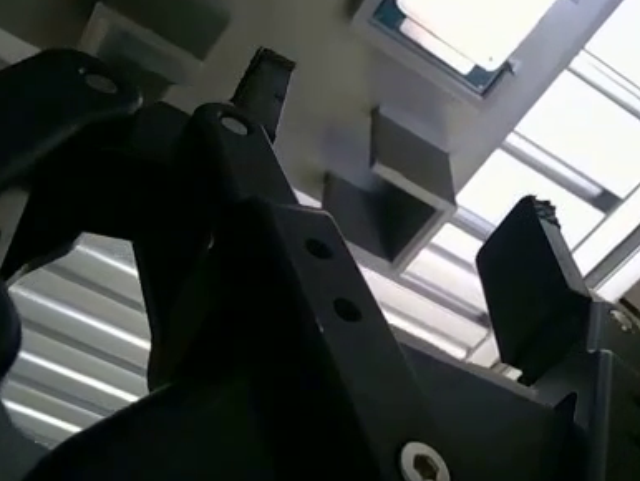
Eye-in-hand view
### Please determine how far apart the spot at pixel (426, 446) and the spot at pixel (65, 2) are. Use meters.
Approximately 0.210 meters.

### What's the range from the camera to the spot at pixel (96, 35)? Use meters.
Approximately 0.187 meters.

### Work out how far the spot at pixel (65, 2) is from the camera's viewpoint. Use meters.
Approximately 0.223 meters.

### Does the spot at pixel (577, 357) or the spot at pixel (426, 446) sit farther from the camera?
The spot at pixel (577, 357).

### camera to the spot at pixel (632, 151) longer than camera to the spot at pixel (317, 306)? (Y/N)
Y.

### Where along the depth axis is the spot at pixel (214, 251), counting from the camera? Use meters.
Approximately 0.093 meters.

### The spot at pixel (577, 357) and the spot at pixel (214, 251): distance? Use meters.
Approximately 0.061 meters.

